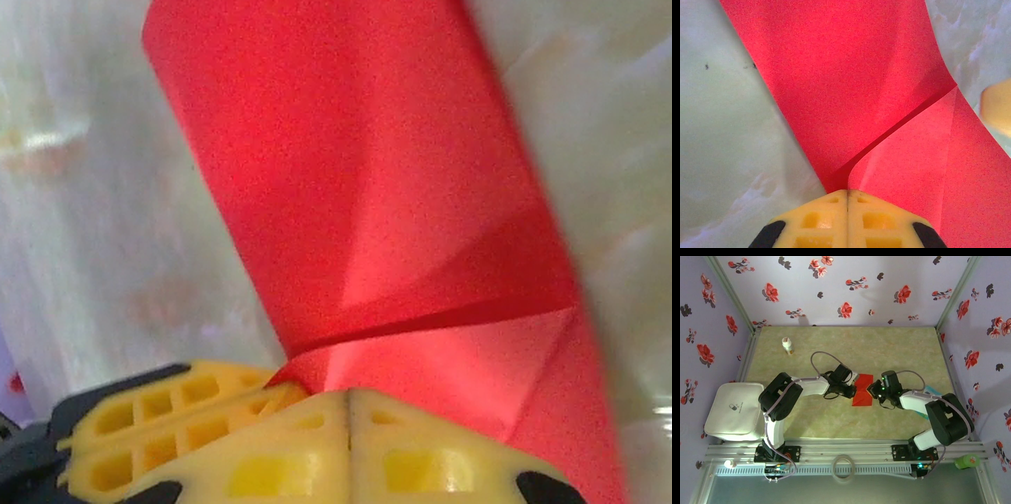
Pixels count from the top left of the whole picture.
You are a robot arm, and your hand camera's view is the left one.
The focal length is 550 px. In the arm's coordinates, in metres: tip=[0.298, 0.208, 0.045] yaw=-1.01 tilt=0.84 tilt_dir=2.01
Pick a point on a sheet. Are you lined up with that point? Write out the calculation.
Sheet: at (334, 147)
Going straight down, the gripper lands at: (459, 343)
Offset right in the image ~ -0.035 m
Offset up in the image ~ 0.036 m
Image right, in the arm's axes = (cos(yaw), sin(yaw)) = (cos(-1.01), sin(-1.01)) = (0.532, -0.847)
Image up, in the arm's axes = (-sin(yaw), cos(yaw)) = (0.847, 0.532)
Move = offset right * image right + offset up * image up = -0.035 * (0.532, -0.847) + 0.036 * (0.847, 0.532) = (0.012, 0.049) m
New position = tip + move = (0.298, 0.208) + (0.012, 0.049) = (0.310, 0.257) m
Length of the move = sqrt(0.012**2 + 0.049**2) = 0.050 m
Lined up (within 0.02 m)? 0.050 >= 0.02, so no
